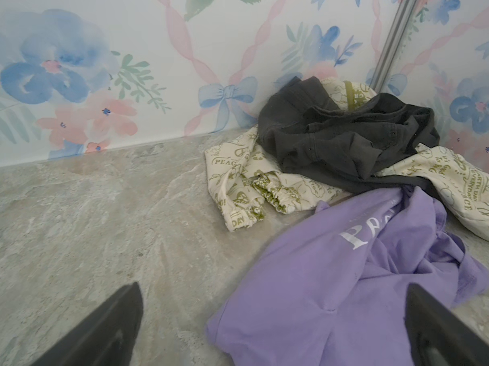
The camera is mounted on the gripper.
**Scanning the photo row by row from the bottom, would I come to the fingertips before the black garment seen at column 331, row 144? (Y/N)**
Y

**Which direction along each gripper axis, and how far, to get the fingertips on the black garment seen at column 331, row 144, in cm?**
right by 10.8 / down by 11.9 / forward by 34.6

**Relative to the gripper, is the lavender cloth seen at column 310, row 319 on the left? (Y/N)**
N

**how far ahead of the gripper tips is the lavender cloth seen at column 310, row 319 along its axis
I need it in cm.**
10.9

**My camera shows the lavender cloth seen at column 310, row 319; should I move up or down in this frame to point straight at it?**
down

